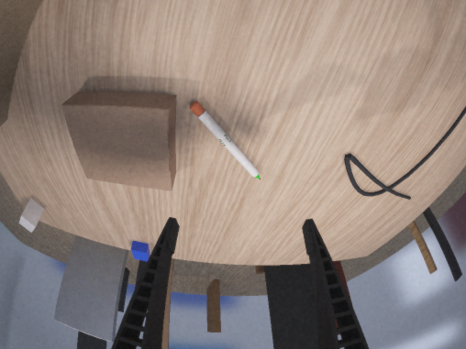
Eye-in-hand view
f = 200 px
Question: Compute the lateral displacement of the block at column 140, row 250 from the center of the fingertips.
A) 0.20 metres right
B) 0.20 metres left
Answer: B

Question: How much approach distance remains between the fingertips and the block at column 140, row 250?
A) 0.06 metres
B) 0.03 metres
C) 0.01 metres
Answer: A

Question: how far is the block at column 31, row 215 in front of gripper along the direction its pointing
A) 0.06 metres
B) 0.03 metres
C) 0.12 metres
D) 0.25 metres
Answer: B

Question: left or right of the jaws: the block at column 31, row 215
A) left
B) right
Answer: A

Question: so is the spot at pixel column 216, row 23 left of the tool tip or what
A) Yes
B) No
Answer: A

